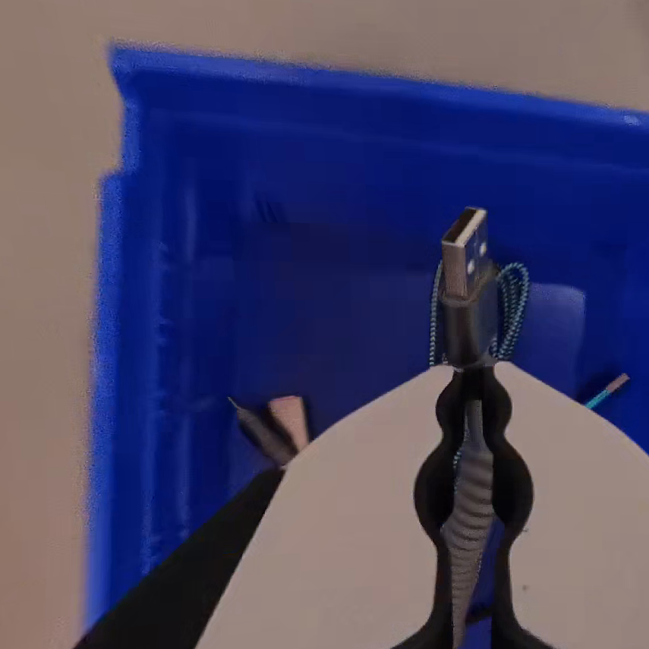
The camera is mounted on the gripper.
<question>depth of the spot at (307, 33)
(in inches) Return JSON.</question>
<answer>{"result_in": 12.2}</answer>
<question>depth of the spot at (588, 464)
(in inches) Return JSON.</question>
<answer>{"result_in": 3.4}</answer>
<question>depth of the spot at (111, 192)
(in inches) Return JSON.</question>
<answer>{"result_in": 7.8}</answer>
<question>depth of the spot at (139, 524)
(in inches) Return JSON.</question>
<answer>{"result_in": 7.9}</answer>
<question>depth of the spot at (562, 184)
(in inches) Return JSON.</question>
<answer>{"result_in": 9.0}</answer>
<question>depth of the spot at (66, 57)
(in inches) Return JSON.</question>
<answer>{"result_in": 12.4}</answer>
